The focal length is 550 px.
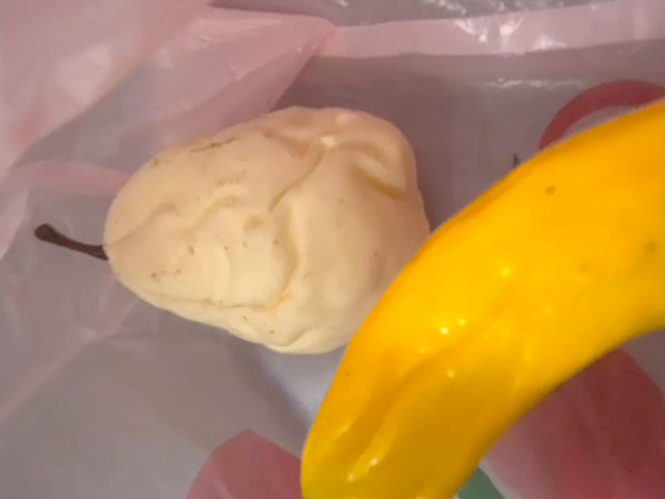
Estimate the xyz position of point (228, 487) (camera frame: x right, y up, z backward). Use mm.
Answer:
(-35, -77, -184)

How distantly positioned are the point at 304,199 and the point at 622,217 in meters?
0.082

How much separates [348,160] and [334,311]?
3.5cm

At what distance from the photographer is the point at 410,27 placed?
0.620 feet

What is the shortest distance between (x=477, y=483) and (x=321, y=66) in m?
0.139

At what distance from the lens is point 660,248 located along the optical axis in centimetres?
6.4

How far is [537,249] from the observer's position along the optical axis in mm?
70

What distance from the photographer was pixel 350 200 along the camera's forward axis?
0.453ft

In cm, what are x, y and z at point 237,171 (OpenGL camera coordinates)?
(-2.3, 1.7, -14.0)

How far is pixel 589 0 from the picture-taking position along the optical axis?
0.166 m

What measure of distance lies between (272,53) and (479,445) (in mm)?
168

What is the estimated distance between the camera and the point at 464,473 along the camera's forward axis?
7.6cm

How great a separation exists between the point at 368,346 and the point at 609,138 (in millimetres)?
41

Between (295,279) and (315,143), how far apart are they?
0.109 ft

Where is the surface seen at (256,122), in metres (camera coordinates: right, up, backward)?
(-0.019, 0.030, -0.151)

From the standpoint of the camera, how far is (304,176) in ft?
0.453

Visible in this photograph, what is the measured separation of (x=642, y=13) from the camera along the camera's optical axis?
6.28 inches

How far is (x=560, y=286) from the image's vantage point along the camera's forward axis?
2.70 inches
